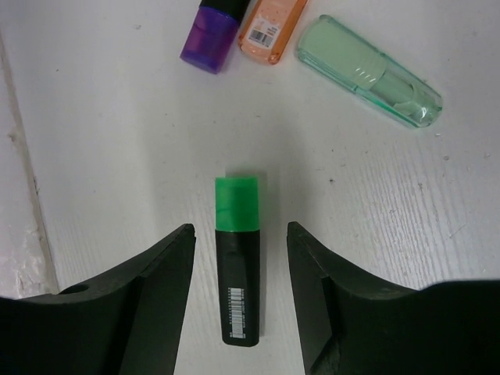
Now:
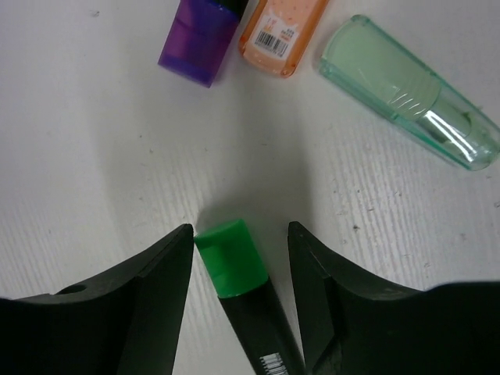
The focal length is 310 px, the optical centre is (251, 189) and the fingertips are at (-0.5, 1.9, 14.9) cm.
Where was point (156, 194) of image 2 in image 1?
[176, 159]
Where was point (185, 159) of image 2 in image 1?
[199, 130]
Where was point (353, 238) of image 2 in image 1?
[330, 190]
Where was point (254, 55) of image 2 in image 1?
[249, 48]
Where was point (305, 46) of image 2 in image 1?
[287, 40]
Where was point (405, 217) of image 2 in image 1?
[371, 171]
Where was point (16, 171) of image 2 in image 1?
[76, 144]
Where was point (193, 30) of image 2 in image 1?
[205, 32]
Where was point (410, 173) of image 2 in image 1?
[373, 135]
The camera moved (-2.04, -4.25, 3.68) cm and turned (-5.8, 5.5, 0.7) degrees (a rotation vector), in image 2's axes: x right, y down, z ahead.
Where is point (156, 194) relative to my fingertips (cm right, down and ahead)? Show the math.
Same point in image 1: (176, 159)
Lens distortion: small
Without the rotation = (176, 159) rotated by (5.8, -5.5, -0.7) degrees = (142, 127)
Shift in y = 127 - 194 = -67 px
Pixels from centre = 127 - 189 = -62 px
Depth = (focal length * move down - pixels from centre * move ahead) / shift = (310 * (-4.25) - (-62) * 3.68) / (-67) = (-1317.5 - (-228.16)) / (-67) = -1089.34 / (-67) = 16.3 cm
Right of the camera = (x - centre x) * depth / focal length = (156 - 251) * 16.3 / 310 = -5.0 cm
Down from the camera = (y - centre y) * depth / focal length = (194 - 189) * 16.3 / 310 = 0.3 cm
Offset = (right, down, depth) - fingertips = (-5.0, 0.3, 16.3) - (-0.5, 1.9, 14.9) = (-4.5, -1.6, 1.4) cm
Between the fingers? no
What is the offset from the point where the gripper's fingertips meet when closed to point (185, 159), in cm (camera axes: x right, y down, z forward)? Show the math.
Same point in image 1: (199, 130)
Lens distortion: small
Without the rotation = (199, 130) rotated by (5.8, -5.5, -0.7) degrees = (165, 96)
Shift in y = 96 - 159 = -63 px
Pixels from centre = 96 - 189 = -93 px
Depth = (focal length * move down - pixels from centre * move ahead) / shift = (310 * (-4.25) - (-93) * 3.68) / (-63) = (-1317.5 - (-342.24)) / (-63) = -975.26 / (-63) = 15.5 cm
Right of the camera = (x - centre x) * depth / focal length = (185 - 251) * 15.5 / 310 = -3.3 cm
Down from the camera = (y - centre y) * depth / focal length = (159 - 189) * 15.5 / 310 = -1.5 cm
Offset = (right, down, depth) - fingertips = (-3.3, -1.5, 15.5) - (-0.5, 1.9, 14.9) = (-2.8, -3.4, 0.6) cm
Between the fingers? no
